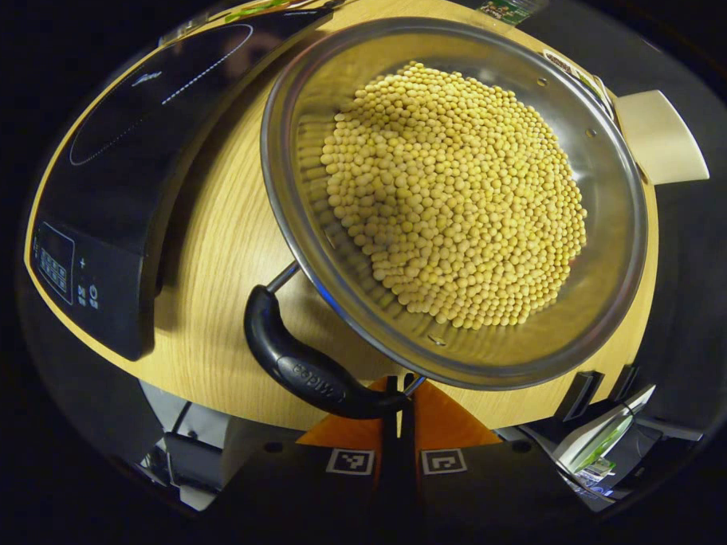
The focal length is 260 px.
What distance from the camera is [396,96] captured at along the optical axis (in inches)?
5.27

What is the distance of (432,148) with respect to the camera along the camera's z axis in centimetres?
14.4

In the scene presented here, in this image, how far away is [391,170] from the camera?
140 mm

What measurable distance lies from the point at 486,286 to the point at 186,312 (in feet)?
0.651

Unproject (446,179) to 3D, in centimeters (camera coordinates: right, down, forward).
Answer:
(5.0, -6.7, 14.5)

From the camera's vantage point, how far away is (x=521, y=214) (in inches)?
5.96

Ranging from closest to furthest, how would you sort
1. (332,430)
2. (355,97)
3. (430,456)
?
1. (430,456)
2. (332,430)
3. (355,97)

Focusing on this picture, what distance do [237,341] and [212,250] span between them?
0.065 m

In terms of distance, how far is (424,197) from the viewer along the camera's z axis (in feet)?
0.470

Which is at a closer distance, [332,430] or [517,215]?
[332,430]

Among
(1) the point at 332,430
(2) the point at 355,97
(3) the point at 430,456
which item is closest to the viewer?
(3) the point at 430,456

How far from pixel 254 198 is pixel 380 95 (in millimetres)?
113

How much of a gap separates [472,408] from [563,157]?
265mm

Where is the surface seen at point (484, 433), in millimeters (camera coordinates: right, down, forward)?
(44, 72, 72)

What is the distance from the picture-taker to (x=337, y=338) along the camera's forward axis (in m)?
0.152

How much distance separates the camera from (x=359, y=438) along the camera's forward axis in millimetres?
78

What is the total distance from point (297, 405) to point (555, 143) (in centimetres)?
32.1

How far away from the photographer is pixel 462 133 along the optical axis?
0.475 ft

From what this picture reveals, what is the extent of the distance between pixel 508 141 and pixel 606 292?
15.1 cm

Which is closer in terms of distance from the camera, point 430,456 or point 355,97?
point 430,456

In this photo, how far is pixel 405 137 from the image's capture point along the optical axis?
0.463ft

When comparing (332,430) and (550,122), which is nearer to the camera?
(332,430)

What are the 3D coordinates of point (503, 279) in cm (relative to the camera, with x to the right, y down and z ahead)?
(9.3, 0.5, 15.2)
